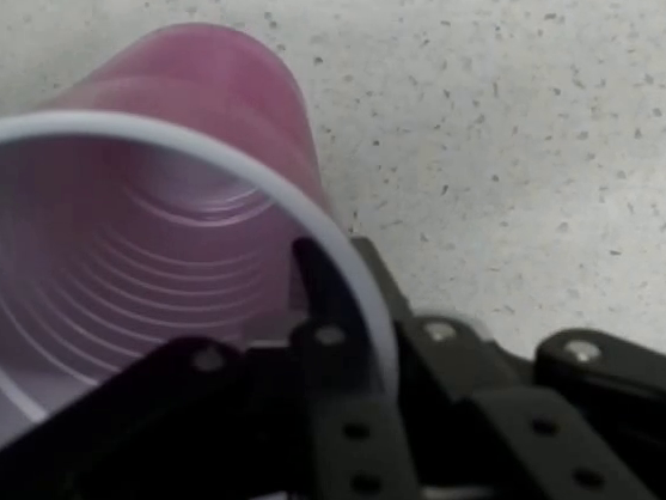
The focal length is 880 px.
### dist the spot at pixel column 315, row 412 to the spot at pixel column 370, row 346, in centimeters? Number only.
2.7

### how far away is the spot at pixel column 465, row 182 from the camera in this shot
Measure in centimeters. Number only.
28.5

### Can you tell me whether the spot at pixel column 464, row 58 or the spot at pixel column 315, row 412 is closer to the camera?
spot at pixel column 315, row 412

